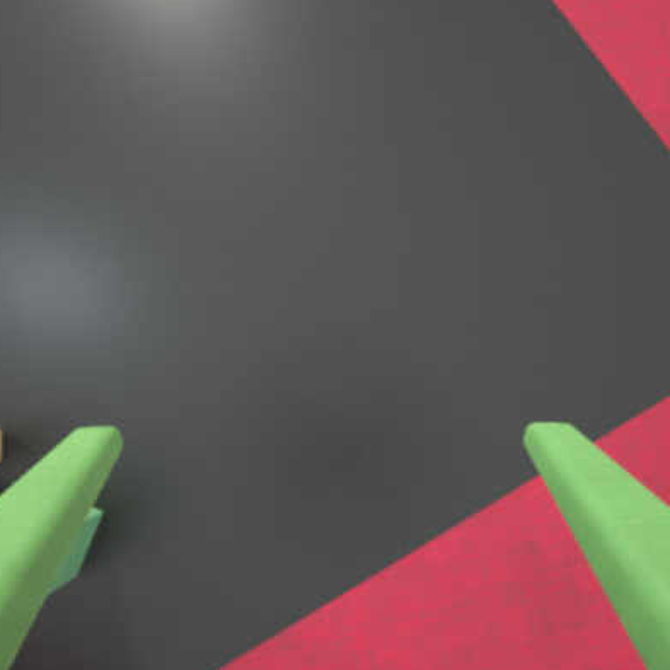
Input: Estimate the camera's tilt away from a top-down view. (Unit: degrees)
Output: 8°
